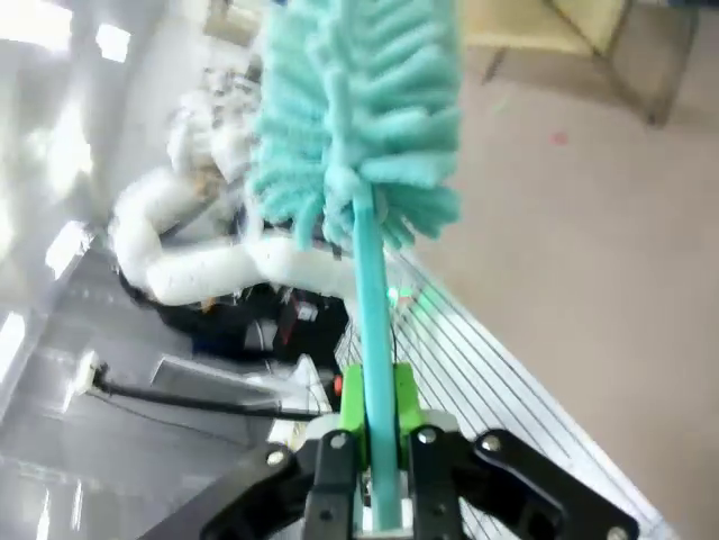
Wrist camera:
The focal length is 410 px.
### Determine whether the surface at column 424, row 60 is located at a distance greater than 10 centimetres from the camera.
Yes

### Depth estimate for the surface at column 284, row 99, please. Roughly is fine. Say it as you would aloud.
Fourteen centimetres

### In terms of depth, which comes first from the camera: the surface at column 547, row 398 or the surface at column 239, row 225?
The surface at column 547, row 398

